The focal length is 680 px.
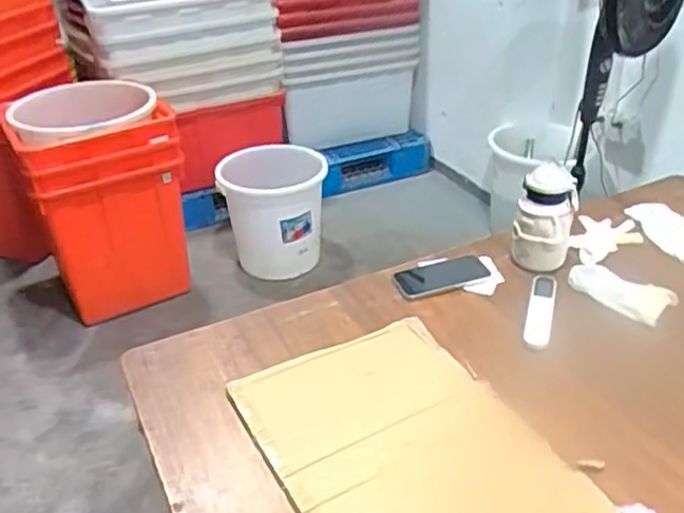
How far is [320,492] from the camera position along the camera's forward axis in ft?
2.586

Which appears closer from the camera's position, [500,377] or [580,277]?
[500,377]

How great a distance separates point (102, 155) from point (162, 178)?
0.242 meters

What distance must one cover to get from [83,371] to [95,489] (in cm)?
42.7

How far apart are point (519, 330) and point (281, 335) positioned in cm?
39.8

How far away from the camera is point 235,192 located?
8.368 feet

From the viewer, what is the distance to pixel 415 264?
130.0 cm

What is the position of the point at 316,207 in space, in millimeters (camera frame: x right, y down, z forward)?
(-102, -194, 2685)

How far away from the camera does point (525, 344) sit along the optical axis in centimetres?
111.3

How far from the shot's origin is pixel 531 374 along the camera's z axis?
1.038 m

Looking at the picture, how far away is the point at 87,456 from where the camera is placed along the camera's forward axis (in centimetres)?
173.5

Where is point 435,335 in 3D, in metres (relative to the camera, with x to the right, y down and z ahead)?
(0.153, 0.129, 1.116)

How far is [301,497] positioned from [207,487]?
0.372 feet

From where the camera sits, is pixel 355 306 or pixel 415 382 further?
pixel 355 306

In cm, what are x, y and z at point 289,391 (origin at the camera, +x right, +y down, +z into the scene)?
(-7.1, 18.3, 92.3)

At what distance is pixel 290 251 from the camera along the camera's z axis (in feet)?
9.118

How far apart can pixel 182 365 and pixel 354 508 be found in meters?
0.348

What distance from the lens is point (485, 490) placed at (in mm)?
783

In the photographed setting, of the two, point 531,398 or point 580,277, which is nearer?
point 531,398

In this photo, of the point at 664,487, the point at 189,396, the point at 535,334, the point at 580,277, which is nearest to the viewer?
the point at 664,487

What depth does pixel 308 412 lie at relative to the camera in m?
0.889

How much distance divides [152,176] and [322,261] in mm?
805

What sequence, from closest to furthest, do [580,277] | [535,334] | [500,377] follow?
[500,377] → [535,334] → [580,277]
